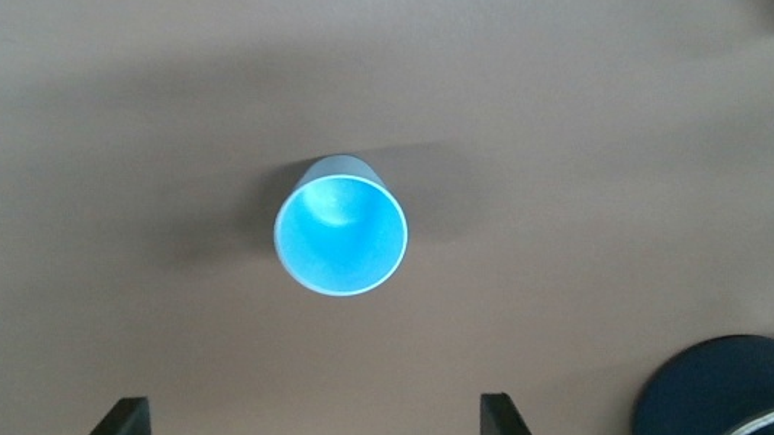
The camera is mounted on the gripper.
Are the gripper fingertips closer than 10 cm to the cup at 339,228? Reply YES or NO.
NO
